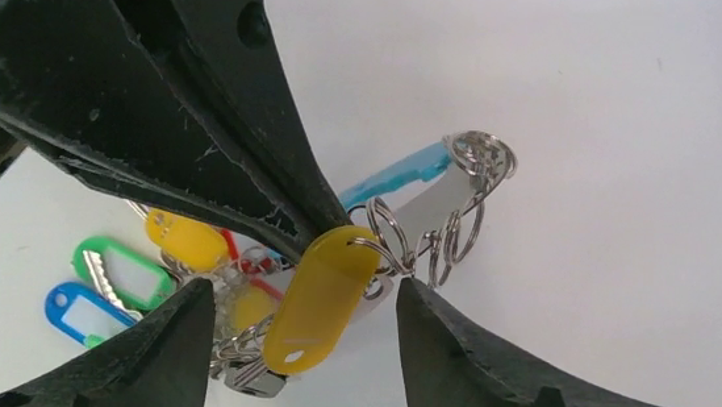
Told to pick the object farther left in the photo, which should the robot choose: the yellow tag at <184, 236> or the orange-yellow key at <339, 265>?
The yellow tag
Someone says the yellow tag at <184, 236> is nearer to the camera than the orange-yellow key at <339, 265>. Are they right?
No
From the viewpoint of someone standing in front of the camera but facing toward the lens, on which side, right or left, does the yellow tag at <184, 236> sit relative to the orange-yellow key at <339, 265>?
Right
